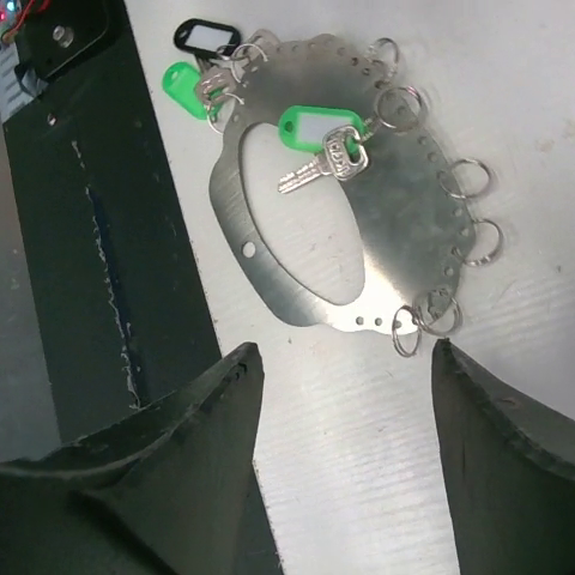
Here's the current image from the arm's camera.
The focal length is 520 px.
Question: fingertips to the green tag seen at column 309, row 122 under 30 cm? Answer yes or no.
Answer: yes

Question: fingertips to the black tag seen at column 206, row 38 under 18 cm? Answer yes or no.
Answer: no

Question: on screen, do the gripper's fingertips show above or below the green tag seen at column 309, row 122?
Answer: below

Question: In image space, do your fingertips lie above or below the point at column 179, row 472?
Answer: above

